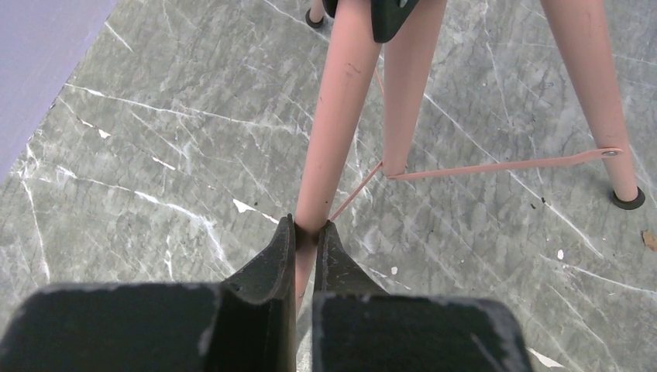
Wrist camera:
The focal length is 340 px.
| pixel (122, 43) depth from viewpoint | 408 millimeters |
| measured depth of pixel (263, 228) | 331 millimeters |
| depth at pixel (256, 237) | 330 millimeters |
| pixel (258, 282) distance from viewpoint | 80 millimeters |
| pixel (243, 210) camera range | 338 millimeters |
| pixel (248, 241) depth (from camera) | 331 millimeters |
